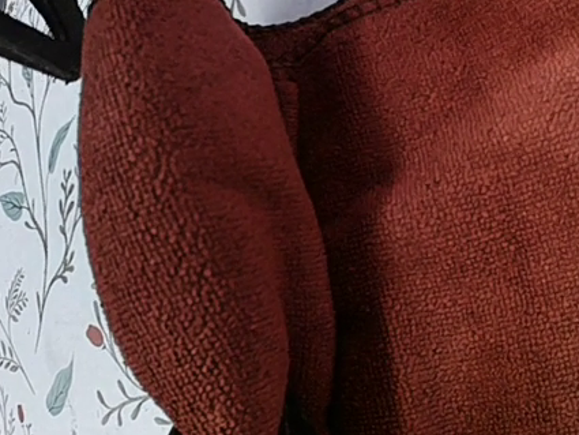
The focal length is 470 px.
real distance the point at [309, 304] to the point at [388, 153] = 4.0 centimetres.
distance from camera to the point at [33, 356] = 17.4 centimetres.
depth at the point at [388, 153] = 10.5 centimetres.
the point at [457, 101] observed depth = 9.8 centimetres.
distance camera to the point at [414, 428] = 9.1 centimetres.
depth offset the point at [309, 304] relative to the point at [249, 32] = -4.8 centimetres.
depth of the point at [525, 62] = 8.8 centimetres.
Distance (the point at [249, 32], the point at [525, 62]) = 8.6 centimetres.
